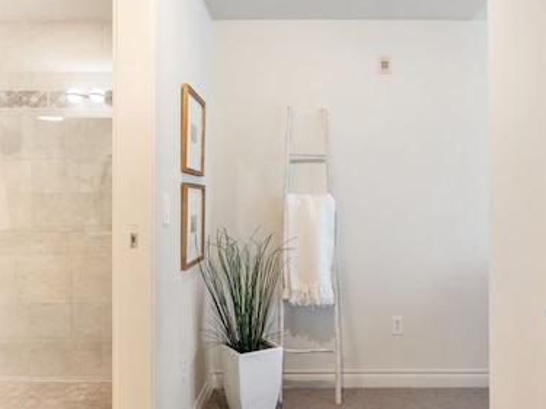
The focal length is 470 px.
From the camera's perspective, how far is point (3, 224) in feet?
9.92

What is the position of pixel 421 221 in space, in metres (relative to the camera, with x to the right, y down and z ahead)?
(0.96, 0.11, 3.01)

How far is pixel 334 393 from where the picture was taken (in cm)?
291

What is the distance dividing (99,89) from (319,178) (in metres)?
1.47

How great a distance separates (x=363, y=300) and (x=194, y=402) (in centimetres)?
120

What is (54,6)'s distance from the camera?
111 inches

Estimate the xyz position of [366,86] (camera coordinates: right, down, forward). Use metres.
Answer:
(0.60, -0.76, 3.02)

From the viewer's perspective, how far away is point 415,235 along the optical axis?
3.02m

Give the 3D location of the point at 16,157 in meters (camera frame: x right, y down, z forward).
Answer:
(-1.57, -0.29, 3.01)

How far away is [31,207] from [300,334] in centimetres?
186

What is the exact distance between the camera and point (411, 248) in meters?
3.02

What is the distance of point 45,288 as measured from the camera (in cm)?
302

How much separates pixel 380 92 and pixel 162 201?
1729mm

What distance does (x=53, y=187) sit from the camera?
3.02 meters

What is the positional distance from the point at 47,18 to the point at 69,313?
5.92 ft

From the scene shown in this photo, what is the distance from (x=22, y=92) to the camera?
9.84 ft

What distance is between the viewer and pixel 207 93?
290 cm

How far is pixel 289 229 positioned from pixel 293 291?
1.23ft
